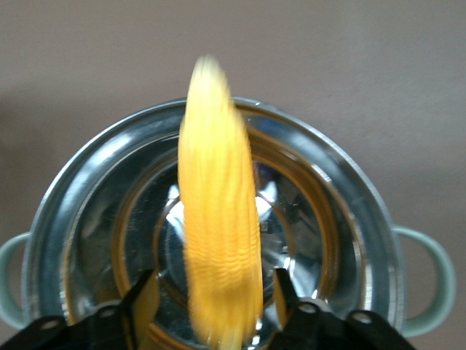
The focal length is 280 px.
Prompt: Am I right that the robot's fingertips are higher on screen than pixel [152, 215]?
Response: No.

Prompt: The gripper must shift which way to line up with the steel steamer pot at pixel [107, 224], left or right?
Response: Left for the steel steamer pot at pixel [107, 224].

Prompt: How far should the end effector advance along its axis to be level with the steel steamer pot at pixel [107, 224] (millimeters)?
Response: Looks like 41 mm.

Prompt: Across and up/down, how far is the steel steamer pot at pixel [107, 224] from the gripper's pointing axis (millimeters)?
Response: Go 80 mm left and 21 mm up.

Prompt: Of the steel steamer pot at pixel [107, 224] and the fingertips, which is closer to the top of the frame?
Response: The steel steamer pot at pixel [107, 224] is nearer the top of the frame than the fingertips.

